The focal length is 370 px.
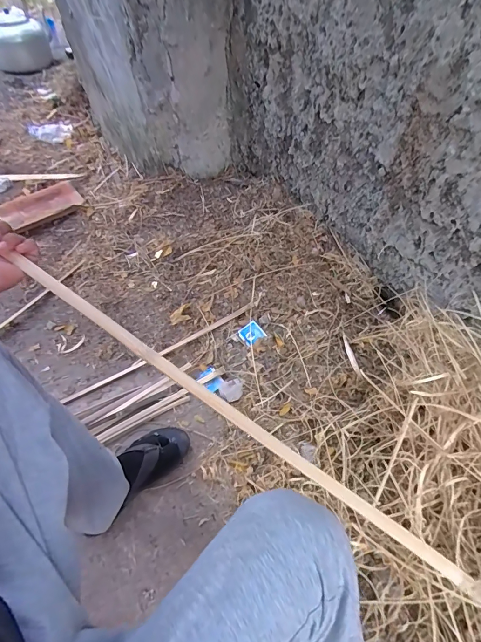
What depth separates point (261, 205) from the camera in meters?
1.190

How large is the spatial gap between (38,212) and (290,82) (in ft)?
3.154

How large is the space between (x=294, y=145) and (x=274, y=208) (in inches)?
7.25

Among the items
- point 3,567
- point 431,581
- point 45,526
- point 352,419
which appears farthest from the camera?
point 352,419

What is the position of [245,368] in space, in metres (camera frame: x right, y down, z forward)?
(0.016, 0.126, 0.953)

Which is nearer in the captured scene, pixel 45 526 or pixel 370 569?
pixel 45 526

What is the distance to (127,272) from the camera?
1156 mm

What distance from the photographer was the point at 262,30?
99.2 centimetres

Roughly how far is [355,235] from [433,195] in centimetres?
27.9

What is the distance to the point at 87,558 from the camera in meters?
0.682

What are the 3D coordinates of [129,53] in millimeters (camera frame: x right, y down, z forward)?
(-321, -775, 1111)

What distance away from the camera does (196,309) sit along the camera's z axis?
1056mm

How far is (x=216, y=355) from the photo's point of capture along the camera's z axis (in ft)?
3.204

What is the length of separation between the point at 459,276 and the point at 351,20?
0.612 metres

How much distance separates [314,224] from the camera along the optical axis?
45.76 inches

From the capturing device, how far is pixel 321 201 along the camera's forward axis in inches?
44.33

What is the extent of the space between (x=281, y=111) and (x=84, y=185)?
814mm

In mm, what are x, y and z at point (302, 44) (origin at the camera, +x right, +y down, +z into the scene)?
(156, -680, 926)

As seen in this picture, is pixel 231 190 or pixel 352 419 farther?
pixel 231 190

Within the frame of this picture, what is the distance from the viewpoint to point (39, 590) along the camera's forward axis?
0.382 m

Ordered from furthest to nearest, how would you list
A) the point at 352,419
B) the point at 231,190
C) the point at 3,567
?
the point at 231,190, the point at 352,419, the point at 3,567

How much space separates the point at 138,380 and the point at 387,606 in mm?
701

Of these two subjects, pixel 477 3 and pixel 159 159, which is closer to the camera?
pixel 477 3
